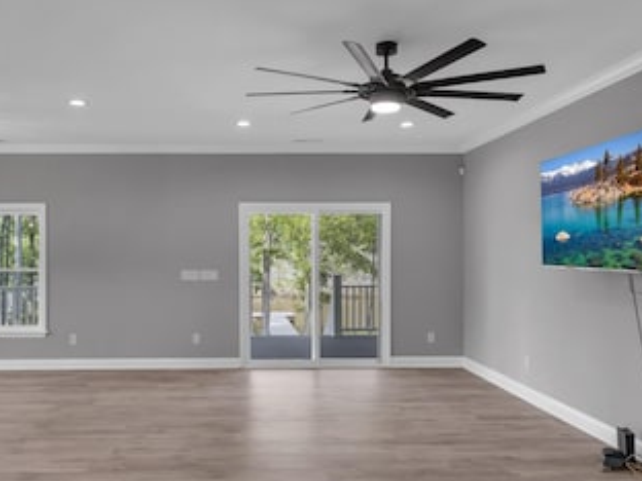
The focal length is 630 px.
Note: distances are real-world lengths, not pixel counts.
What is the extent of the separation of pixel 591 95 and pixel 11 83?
14.7ft

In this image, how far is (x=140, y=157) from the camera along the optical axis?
752 cm

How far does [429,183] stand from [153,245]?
347cm

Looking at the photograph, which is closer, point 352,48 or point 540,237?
point 352,48

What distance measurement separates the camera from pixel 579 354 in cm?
522

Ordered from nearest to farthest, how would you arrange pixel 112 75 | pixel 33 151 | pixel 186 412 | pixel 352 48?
pixel 352 48
pixel 112 75
pixel 186 412
pixel 33 151

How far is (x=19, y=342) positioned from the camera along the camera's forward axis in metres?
7.26

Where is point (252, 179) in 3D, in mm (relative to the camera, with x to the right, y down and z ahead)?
(-869, -739, 7670)

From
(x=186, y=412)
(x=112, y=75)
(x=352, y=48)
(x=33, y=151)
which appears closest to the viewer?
(x=352, y=48)

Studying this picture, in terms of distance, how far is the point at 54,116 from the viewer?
18.8 ft

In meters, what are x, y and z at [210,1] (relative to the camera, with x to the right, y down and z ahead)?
(-0.57, -1.23, 3.20)

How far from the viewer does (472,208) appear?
25.0 feet

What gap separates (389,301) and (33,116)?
454 cm

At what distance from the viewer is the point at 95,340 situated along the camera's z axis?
24.2ft

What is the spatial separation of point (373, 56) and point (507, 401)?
3.60 m

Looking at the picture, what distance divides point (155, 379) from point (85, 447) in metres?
2.44

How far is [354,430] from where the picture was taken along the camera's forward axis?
4.99m

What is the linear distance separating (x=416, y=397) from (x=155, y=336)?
324 centimetres

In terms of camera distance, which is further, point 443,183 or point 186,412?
point 443,183

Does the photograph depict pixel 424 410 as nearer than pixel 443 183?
Yes

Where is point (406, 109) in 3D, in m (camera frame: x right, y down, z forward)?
(0.75, -1.18, 5.85)

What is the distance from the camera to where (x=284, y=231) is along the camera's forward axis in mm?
7774

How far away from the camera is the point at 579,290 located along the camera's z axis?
17.1 ft
